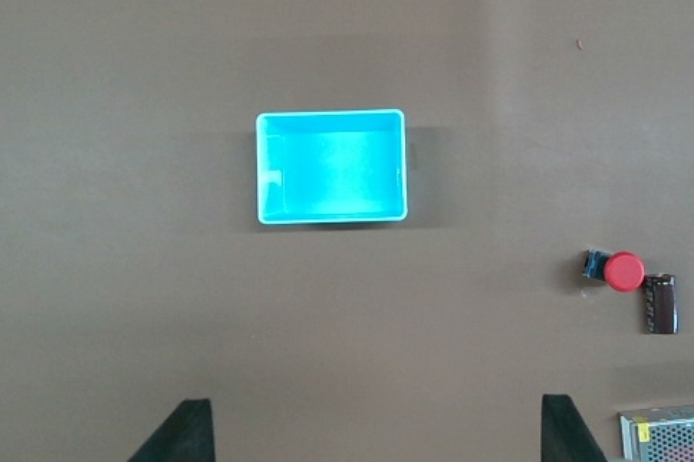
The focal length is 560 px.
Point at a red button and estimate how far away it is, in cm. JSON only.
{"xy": [622, 271], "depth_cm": 52.8}
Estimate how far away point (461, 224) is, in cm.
60.8
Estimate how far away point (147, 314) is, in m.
0.601
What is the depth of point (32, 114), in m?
0.609
